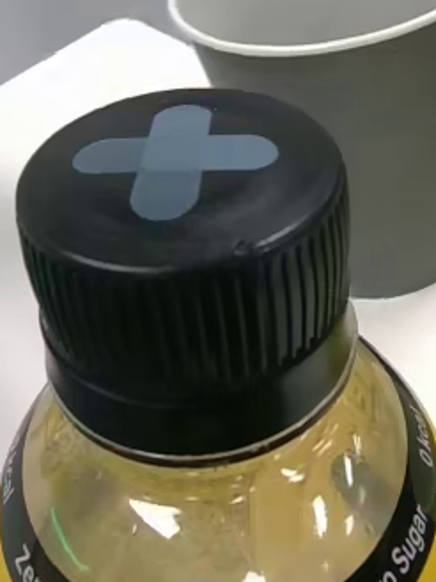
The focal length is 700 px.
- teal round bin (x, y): no teal round bin in view
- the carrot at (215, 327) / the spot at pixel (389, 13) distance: not in view
- the spot at pixel (373, 66) camera range: 341 mm
